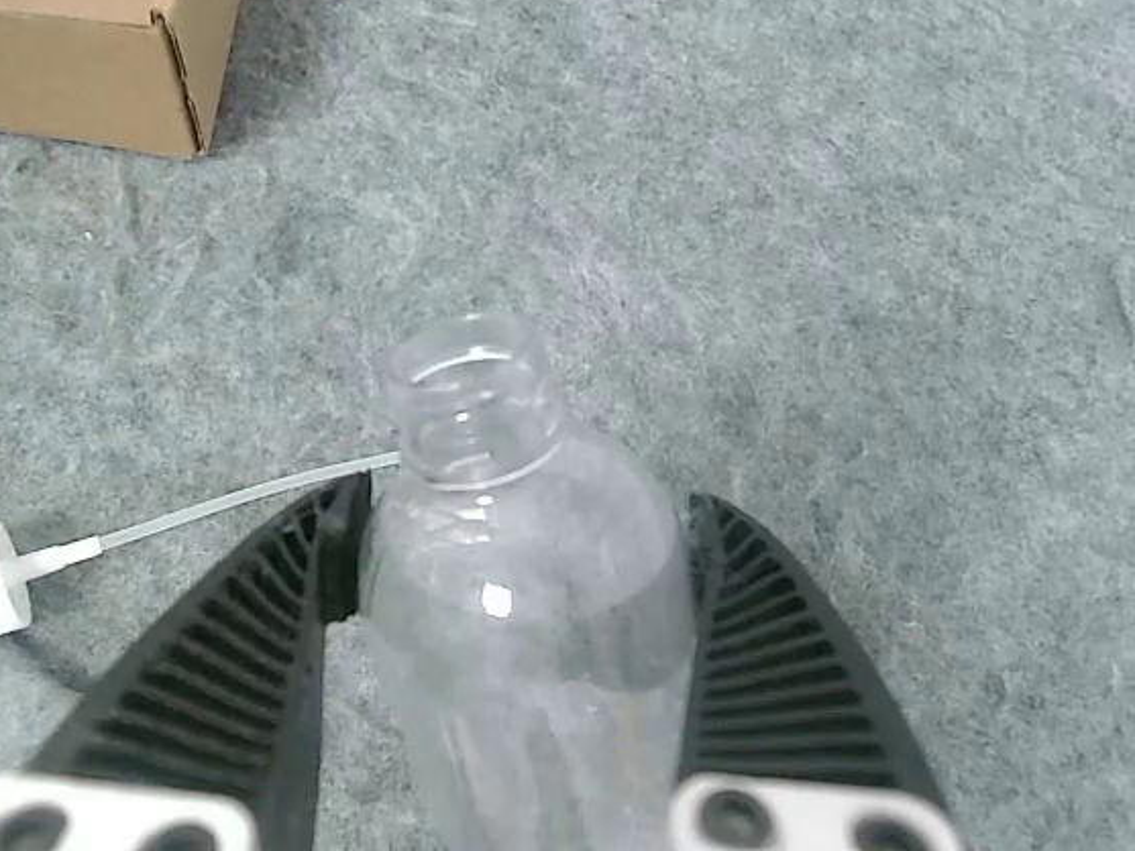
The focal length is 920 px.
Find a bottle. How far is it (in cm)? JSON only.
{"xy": [526, 585], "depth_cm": 12.1}
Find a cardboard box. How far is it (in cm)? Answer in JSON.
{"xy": [37, 5], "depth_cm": 18.8}
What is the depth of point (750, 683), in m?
0.094
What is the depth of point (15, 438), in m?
0.209
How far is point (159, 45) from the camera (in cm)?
19.5
